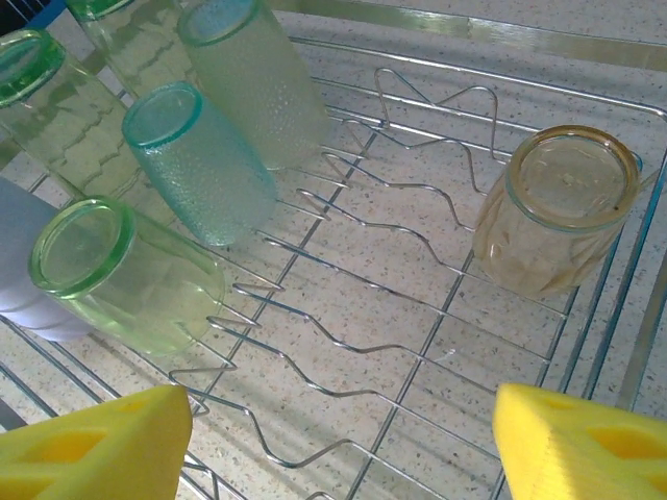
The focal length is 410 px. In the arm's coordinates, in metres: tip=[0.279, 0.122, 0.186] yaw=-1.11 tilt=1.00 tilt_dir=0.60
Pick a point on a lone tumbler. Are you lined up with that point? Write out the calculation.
Lone tumbler: pixel (558, 208)
Going straight down, the gripper lands at: (403, 455)
Offset right in the image: about 0.086 m
Offset up in the image: about 0.094 m
Image right, in the arm's axes = (cos(yaw), sin(yaw)) = (cos(-1.11), sin(-1.11)) = (0.445, -0.896)
Image up, in the arm's axes = (-sin(yaw), cos(yaw)) = (0.896, 0.445)
Move = offset right * image right + offset up * image up = 0.086 * (0.445, -0.896) + 0.094 * (0.896, 0.445) = (0.122, -0.035) m
New position = tip + move = (0.279, 0.122) + (0.122, -0.035) = (0.401, 0.087) m
Distance to move = sqrt(0.122^2 + (-0.035)^2) = 0.127 m
Lined up (within 0.02 m)? 0.127 >= 0.02, so no
